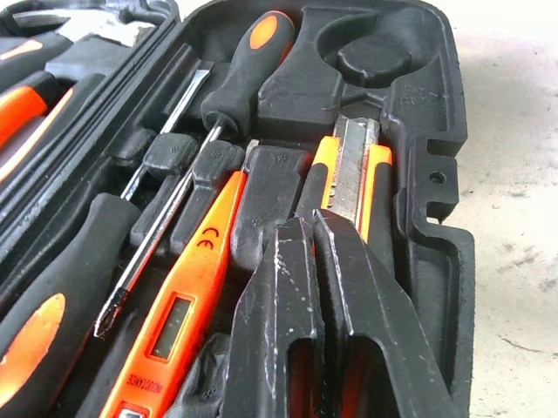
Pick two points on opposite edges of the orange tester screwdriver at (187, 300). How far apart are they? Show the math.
Actual size ~ 1.8 cm
Endpoints: (160, 288), (213, 313)
Size in pixels = sqrt((213 - 160)**2 + (313 - 288)**2) = 59 px
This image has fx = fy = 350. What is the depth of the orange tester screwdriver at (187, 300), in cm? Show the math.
Distance = focal length * actual size / size in pixels = 350 * 1.8 / 59 = 10.7 cm
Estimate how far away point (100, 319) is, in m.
0.103
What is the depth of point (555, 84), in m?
0.166
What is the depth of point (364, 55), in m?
0.170
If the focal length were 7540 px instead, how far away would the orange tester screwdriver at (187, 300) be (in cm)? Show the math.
Distance = focal length * actual size / size in pixels = 7540 * 1.8 / 59 = 230.0 cm
